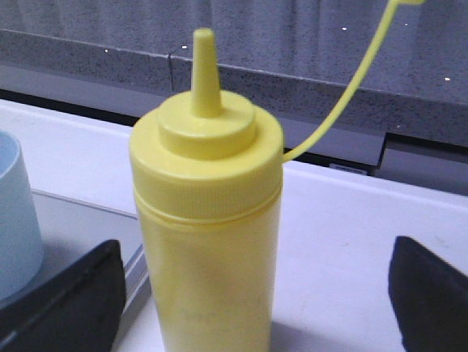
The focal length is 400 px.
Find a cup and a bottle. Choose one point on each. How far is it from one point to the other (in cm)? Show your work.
Cup: at (20, 237), depth ~ 22.7 cm
Bottle: at (206, 152), depth ~ 13.8 cm
Difference in the image plane ~ 12.4 cm
Depth difference = 22.7 - 13.8 = 8.9 cm
Straight-line distance = sqrt(difference in the image plane**2 + depth difference**2) = sqrt(12.4**2 + 8.9**2) = 15.3 cm
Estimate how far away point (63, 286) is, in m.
0.085
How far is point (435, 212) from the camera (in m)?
0.365
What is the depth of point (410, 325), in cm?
10.3
